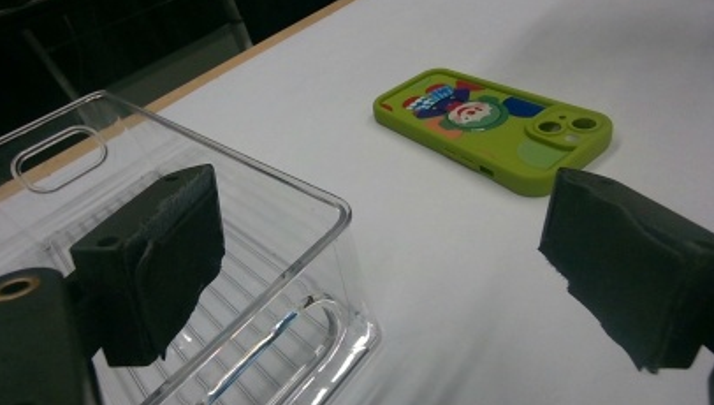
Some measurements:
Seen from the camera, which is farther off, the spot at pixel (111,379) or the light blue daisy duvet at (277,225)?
Not found.
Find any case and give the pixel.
(496,125)
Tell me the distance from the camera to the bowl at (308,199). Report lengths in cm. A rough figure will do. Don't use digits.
Bowl not visible.
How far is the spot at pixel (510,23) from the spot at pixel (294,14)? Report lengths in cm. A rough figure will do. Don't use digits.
Two hundred thirty centimetres.
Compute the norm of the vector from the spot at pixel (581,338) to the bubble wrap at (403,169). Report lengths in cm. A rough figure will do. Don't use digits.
No bubble wrap in view.
